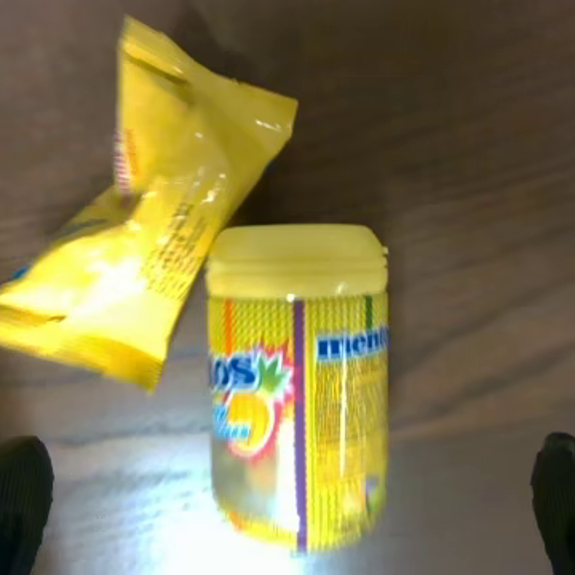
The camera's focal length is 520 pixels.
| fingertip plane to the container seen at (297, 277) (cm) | 5.7 |
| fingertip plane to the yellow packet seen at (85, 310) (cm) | 7.6 |
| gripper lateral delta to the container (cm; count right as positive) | +0.3 |
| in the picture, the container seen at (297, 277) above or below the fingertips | above |
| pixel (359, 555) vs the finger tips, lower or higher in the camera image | lower |
